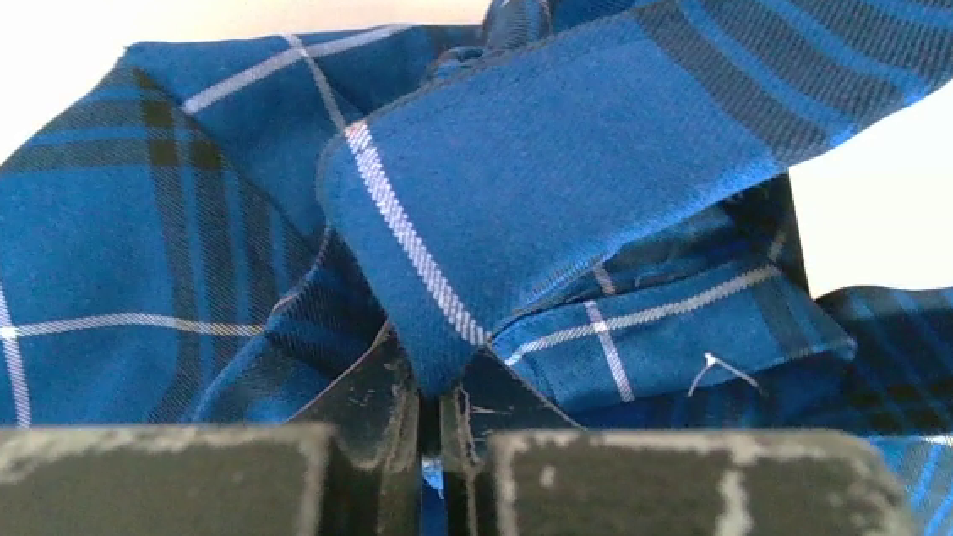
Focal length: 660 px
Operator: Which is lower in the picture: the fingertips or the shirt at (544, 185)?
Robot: The fingertips.
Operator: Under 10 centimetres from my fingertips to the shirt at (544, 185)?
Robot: Yes.
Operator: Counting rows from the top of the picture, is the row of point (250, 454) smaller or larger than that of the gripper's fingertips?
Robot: Larger.
